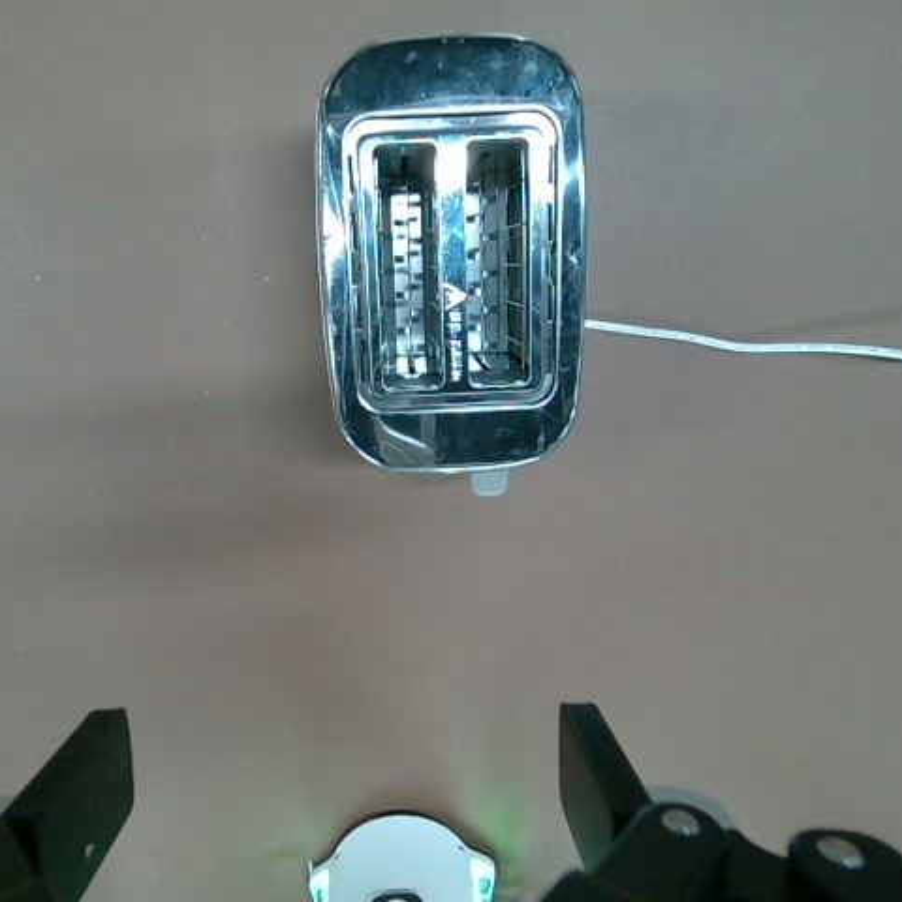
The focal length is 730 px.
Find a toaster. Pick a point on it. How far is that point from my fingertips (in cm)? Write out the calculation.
Where the fingertips would meet: pixel (345, 718), depth ≈ 16.4 cm
Toaster: pixel (453, 245), depth ≈ 41.2 cm
Ahead = object depth - fingertip depth = 41.2 - 16.4 = 24.8 cm
Right of the fingertips ≈ 4.5 cm
Down from the fingertips ≈ -17.8 cm
Distance = √(ahead² + right² + down²) = √(24.8² + 4.5² + (-17.8)²) = 30.9 cm
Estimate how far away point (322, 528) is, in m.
0.65
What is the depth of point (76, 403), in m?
0.62
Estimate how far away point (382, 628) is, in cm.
67.4
